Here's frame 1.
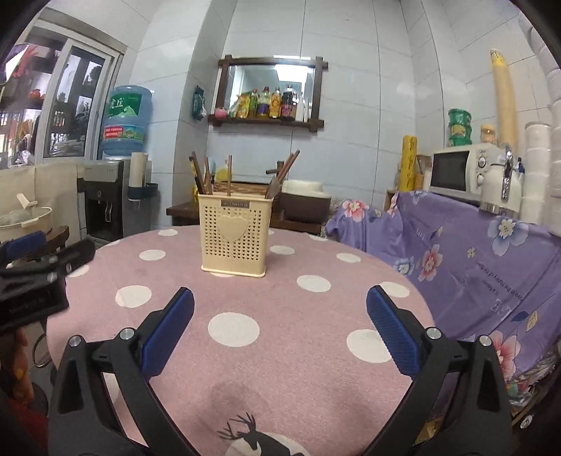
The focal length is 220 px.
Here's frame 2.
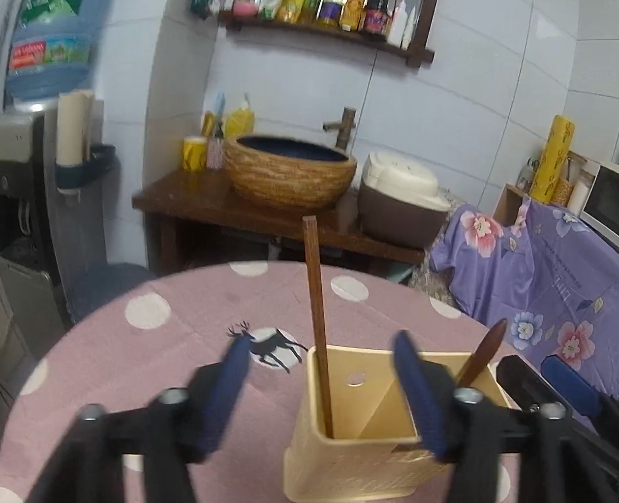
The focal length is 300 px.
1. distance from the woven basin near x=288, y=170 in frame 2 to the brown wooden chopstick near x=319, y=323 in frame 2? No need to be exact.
roughly 57 centimetres
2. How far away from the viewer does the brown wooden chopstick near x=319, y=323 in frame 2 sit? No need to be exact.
roughly 17 centimetres
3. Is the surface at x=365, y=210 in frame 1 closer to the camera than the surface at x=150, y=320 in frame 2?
nope
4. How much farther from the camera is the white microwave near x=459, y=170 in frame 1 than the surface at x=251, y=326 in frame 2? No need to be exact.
29 centimetres
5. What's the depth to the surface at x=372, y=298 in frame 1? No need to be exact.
roughly 10 centimetres
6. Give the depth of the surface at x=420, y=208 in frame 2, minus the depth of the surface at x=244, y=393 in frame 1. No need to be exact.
49 centimetres
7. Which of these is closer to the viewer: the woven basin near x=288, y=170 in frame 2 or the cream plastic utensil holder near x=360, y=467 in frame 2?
the cream plastic utensil holder
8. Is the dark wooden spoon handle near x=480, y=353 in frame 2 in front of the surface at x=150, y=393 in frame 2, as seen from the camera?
yep
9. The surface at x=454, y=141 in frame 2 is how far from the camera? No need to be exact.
roughly 103 centimetres
